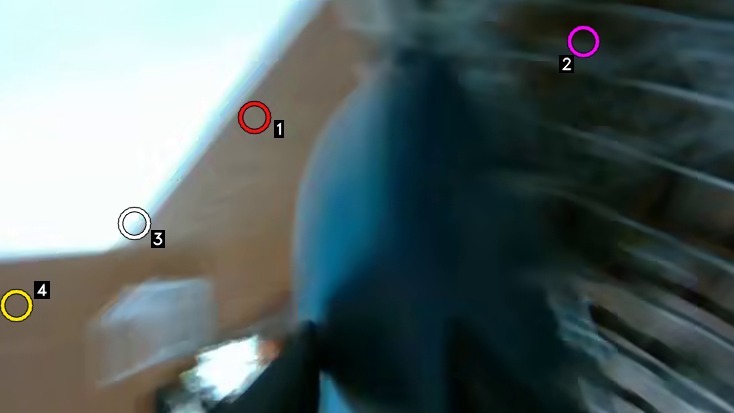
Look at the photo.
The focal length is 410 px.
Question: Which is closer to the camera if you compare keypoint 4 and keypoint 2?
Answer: keypoint 2

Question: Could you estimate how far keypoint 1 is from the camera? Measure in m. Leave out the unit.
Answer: 0.570

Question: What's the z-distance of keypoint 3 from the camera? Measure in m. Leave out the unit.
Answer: 0.978

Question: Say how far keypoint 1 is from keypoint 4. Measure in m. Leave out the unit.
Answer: 0.832

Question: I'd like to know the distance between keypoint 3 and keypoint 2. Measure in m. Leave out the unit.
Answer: 1.017

